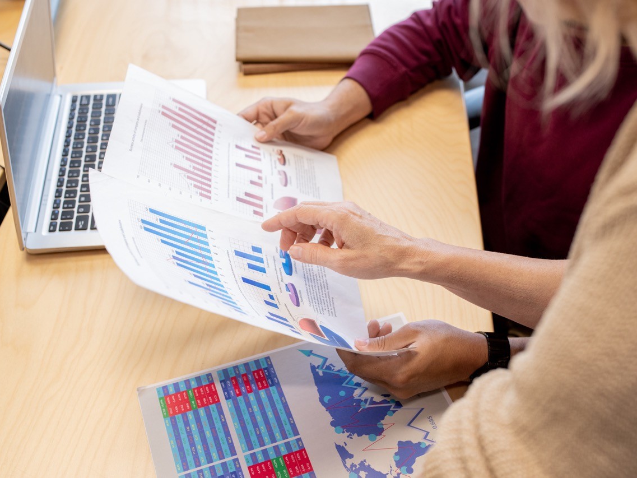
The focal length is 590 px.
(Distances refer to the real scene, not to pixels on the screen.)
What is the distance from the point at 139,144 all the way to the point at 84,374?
0.31 m

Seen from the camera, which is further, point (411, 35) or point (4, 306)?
point (411, 35)

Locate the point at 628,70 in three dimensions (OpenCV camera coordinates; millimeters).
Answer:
(405, -220, 784)

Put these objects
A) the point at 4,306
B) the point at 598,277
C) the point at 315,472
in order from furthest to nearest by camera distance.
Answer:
the point at 4,306, the point at 315,472, the point at 598,277

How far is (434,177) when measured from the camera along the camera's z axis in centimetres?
96

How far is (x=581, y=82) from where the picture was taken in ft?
1.38

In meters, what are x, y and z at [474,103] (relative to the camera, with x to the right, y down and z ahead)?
(0.32, -0.28, 1.23)

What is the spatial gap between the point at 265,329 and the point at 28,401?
11.0 inches

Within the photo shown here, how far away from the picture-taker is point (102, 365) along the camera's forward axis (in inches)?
27.8

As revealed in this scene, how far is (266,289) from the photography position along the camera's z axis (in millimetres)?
712

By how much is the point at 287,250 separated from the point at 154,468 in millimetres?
301

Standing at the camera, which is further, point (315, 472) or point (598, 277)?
point (315, 472)

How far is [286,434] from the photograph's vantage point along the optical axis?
0.66 m

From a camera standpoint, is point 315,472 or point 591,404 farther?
point 315,472

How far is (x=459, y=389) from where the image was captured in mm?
717

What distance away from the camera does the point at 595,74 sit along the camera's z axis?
0.41m

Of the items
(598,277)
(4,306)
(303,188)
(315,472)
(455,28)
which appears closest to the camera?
(598,277)

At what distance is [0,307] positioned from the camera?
2.47 feet

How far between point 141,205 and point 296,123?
0.33 meters

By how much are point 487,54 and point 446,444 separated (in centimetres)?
80

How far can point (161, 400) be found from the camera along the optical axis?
0.68 metres

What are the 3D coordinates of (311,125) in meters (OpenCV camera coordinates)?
(-0.01, -0.19, 0.97)

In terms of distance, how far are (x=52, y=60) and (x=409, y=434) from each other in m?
0.86
